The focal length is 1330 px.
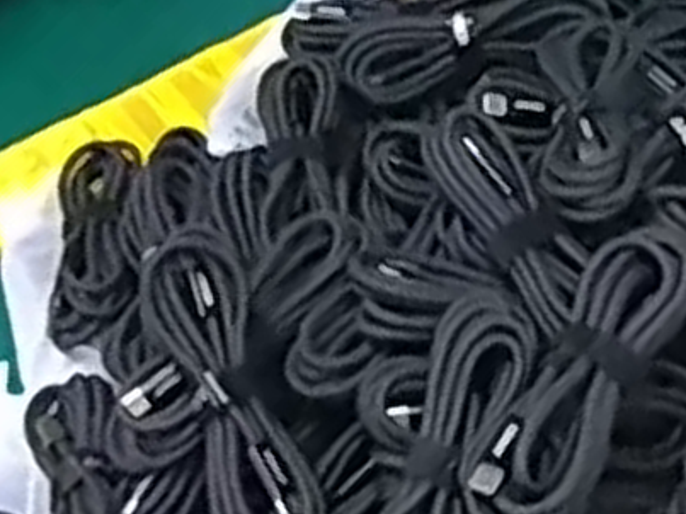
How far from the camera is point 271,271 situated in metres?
0.470

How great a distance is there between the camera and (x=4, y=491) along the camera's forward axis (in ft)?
1.609

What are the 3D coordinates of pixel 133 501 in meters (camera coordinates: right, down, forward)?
(-0.071, 0.083, 0.459)

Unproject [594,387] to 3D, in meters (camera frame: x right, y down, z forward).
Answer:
(0.072, 0.037, 0.381)

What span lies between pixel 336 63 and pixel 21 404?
187mm

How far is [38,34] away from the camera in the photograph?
2.358 feet

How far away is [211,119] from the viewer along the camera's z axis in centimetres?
62.1

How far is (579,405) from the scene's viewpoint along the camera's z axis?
15.08 inches

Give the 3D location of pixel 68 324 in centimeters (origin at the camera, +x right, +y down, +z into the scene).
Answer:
(-10.8, 2.6, 53.0)

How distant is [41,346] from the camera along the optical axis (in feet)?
1.769

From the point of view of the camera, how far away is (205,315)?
1.469 feet

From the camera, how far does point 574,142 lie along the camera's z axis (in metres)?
0.438

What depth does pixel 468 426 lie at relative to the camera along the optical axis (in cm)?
40.5
